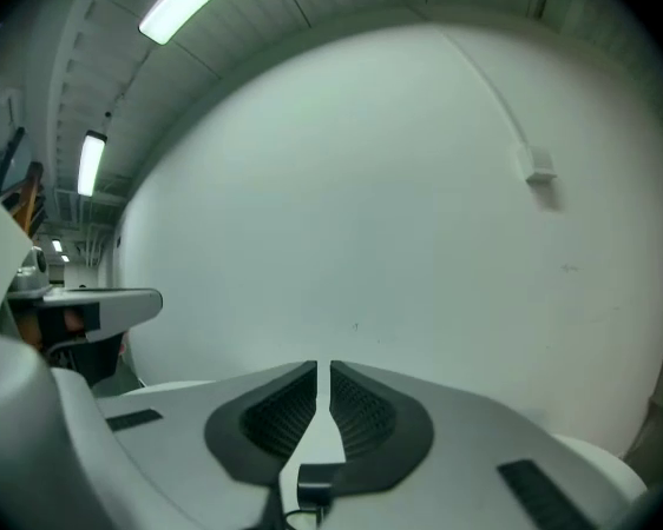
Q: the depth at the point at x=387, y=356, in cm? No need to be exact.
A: 40 cm.
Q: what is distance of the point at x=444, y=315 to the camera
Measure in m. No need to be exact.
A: 0.37 m.
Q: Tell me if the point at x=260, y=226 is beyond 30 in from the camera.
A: Nope.
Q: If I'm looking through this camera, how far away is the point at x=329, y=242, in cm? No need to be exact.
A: 47 cm.
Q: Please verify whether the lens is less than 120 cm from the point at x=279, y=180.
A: Yep.
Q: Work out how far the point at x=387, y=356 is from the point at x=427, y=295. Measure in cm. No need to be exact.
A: 18 cm.
